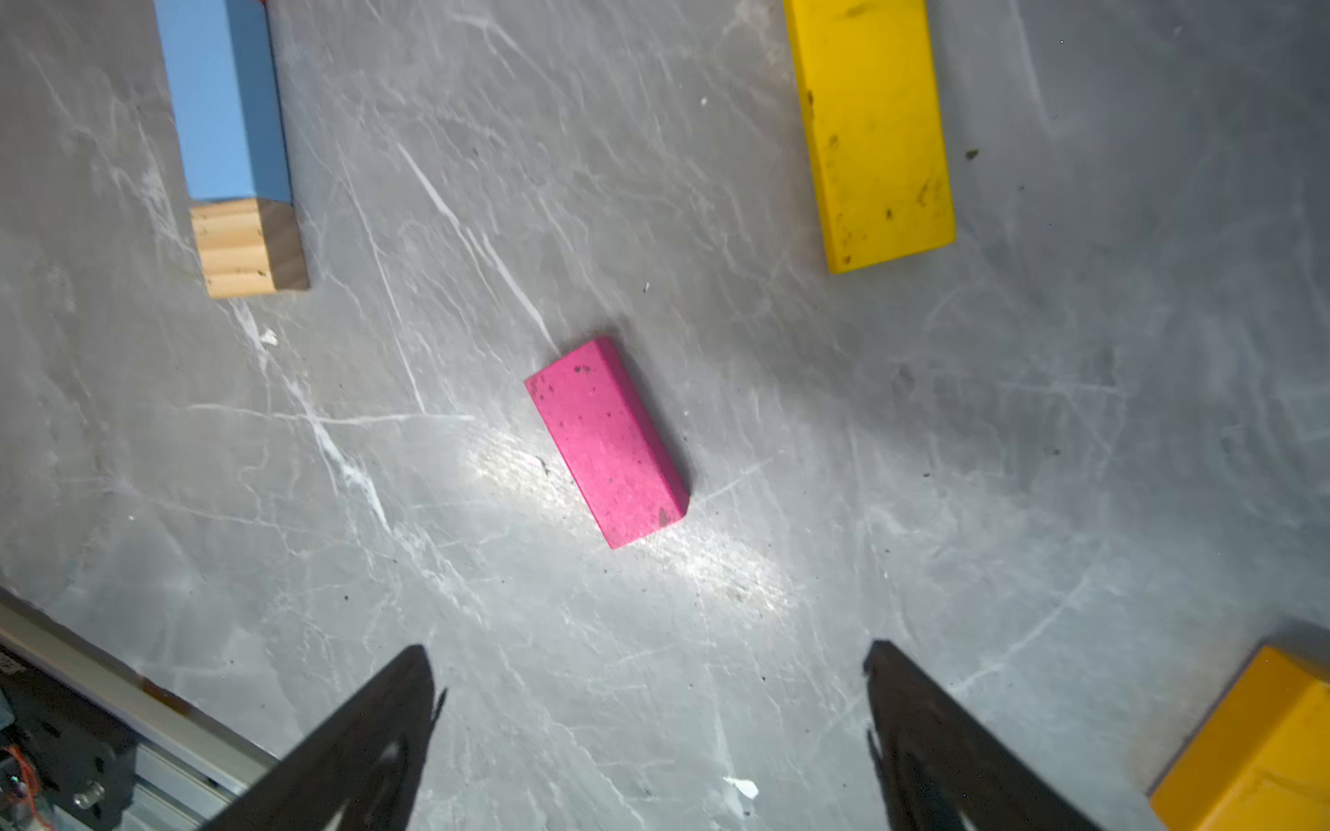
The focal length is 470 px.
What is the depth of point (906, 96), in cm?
11.4
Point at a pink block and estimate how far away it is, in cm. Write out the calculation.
Pixel: (609, 442)
Edge pixels: (565, 354), (657, 530)
Size in pixels = √((657 − 565)² + (530 − 354)²) = 199 px
True size ≈ 6.0 cm
Distance = focal length × true size ÷ size in pixels = 470 × 6.0 ÷ 199 = 14.2 cm
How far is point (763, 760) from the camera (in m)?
0.176
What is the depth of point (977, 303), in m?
0.133
